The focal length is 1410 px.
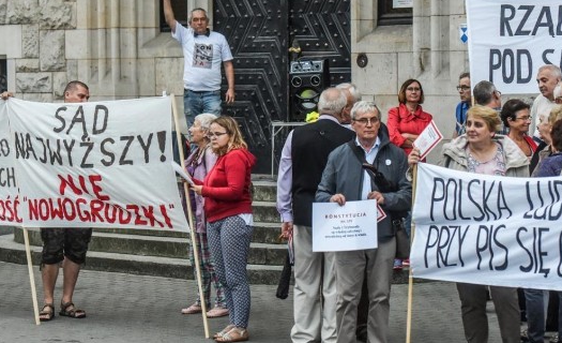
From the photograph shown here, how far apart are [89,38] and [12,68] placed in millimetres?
1416

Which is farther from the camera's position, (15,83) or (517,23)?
(15,83)

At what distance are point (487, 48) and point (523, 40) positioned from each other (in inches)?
12.7

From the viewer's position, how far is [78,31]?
59.7ft

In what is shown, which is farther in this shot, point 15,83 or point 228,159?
point 15,83

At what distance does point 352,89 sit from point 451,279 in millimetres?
2020

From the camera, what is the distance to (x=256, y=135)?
58.7 feet

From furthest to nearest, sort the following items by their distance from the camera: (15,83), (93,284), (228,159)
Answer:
(15,83) > (93,284) > (228,159)

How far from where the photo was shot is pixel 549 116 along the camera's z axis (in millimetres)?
10636

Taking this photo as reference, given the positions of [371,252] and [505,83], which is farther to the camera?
[505,83]

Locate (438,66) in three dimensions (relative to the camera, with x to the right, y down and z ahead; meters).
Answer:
(1.73, -1.15, 15.58)

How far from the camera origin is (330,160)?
1031 cm

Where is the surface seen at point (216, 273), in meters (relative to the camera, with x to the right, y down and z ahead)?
(-0.57, 0.91, 12.50)

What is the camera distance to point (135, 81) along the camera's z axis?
18.2 meters

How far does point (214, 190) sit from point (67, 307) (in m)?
2.30

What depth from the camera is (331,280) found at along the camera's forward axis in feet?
34.8

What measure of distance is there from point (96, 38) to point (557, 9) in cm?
764

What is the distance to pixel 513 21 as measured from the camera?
12.2 meters

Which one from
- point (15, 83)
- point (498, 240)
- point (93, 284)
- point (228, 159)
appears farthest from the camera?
point (15, 83)

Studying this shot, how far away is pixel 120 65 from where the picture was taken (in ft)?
59.7

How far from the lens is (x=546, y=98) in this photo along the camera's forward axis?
39.9 feet

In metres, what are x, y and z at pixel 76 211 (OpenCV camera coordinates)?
(-1.78, 0.35, 12.23)

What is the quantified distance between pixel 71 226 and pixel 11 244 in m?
4.67
